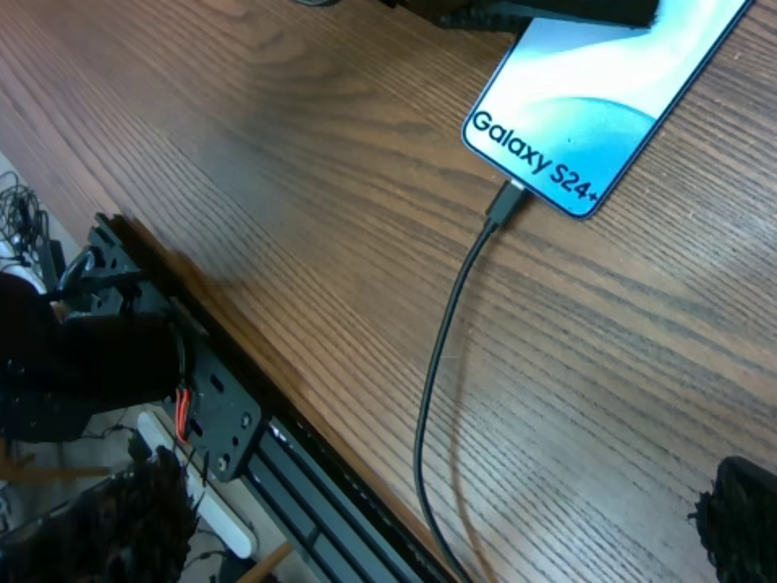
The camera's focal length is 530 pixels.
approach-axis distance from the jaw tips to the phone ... 19.4 cm
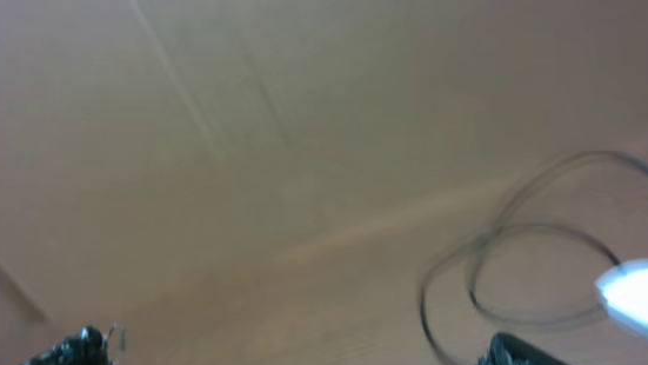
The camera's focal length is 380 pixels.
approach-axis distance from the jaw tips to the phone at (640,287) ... 23.1 cm
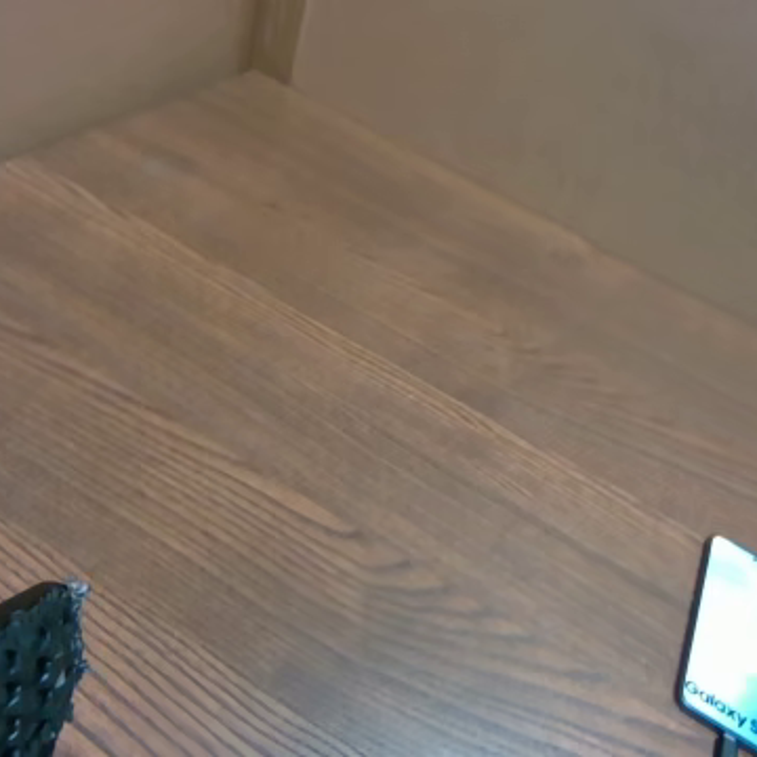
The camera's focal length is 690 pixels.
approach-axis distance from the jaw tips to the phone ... 24.3 cm
